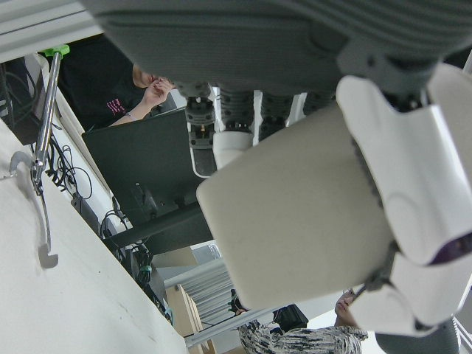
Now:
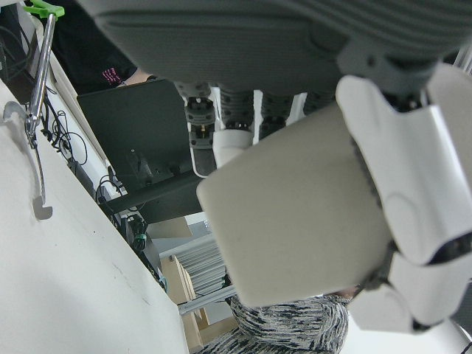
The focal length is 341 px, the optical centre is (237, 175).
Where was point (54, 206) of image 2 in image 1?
[60, 252]
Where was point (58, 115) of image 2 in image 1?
[63, 151]
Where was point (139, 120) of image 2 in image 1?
[143, 155]
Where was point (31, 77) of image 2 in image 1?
[37, 119]
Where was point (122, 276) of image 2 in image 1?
[128, 316]
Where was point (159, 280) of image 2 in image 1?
[165, 312]
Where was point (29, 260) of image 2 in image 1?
[34, 314]
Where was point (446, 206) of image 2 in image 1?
moved
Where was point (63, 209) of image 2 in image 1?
[68, 253]
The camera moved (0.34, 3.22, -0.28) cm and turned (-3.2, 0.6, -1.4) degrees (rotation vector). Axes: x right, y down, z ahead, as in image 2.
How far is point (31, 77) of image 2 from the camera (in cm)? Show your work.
In image 1: (37, 119)
Lens distortion: small
Corrected for the turn = (37, 119) rotated by (3.2, -0.6, 1.4) degrees = (32, 94)
Disparity in y = 94 - 77 = 17 px
Pixels from centre = 94 - 175 = -81 px
Depth = (focal length · move down - pixels from centre · move ahead) / disparity = (341 · 3.22 - (-81) · (-0.28)) / 17 = (1098.02 - 22.68) / 17 = 1075.34 / 17 = 63.3 cm
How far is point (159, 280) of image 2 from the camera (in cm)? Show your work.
In image 1: (165, 312)
Lens distortion: small
Corrected for the turn = (165, 312) rotated by (3.2, -0.6, 1.4) degrees = (160, 289)
Disparity in y = 289 - 280 = 9 px, too small to triangulate
Depth ≈ 126.9 cm
